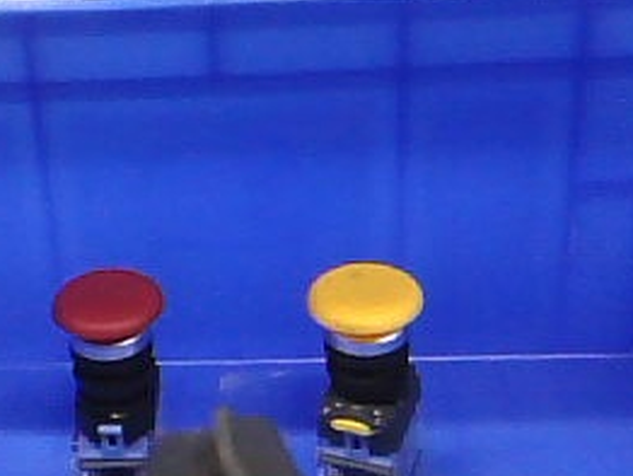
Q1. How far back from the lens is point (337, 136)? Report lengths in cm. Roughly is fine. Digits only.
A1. 46

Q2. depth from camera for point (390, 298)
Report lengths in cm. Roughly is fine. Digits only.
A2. 40

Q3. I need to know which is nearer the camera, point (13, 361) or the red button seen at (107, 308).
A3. red button seen at (107, 308)

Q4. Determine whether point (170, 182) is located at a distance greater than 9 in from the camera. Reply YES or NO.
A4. YES

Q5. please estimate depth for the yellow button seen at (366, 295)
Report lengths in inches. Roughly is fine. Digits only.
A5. 16

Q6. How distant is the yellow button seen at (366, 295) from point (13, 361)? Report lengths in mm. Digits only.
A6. 176

